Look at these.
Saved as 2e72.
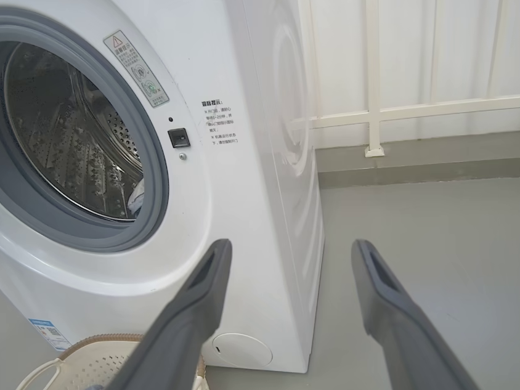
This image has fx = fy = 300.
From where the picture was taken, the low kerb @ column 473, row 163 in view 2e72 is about nine hundred fourteen millimetres away.
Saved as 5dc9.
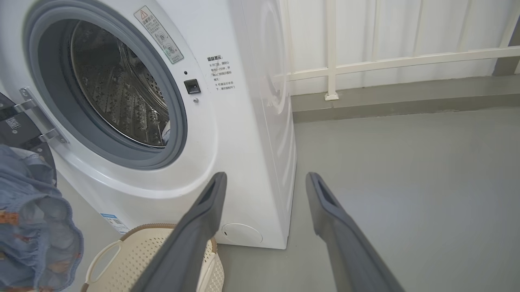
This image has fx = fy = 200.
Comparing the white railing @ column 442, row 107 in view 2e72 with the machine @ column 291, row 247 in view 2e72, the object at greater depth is the white railing.
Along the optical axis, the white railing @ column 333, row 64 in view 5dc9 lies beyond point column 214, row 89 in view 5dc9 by six hundred seventy-two millimetres.
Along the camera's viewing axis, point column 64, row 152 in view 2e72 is five hundred seventy-five millimetres out.
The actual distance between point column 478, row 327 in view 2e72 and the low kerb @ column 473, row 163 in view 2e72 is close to five hundred eighty-seven millimetres.
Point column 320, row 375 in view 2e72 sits five hundred thirty millimetres from the camera.
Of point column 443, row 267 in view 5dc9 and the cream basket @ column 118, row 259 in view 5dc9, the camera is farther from the cream basket @ column 118, row 259 in view 5dc9.
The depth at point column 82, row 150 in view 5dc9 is four hundred seventy-three millimetres.
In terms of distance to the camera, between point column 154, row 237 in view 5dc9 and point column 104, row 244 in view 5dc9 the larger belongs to point column 104, row 244 in view 5dc9.
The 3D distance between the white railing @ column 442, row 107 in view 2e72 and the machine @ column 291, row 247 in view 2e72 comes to eight hundred forty millimetres.
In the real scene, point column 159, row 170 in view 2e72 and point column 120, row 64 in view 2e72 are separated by one hundred twenty-five millimetres, point to point.
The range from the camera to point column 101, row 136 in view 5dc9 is four hundred seventy millimetres.
